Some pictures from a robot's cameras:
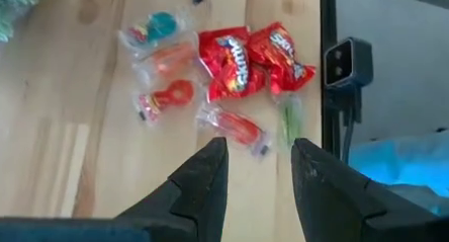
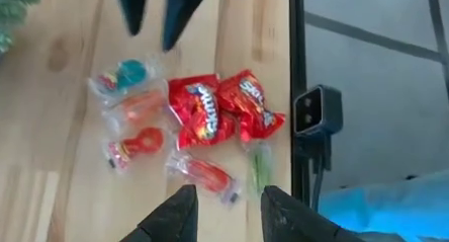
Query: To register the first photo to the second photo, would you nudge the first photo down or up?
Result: down
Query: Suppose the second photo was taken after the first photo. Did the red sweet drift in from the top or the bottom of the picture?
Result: the top
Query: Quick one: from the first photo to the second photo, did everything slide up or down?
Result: down
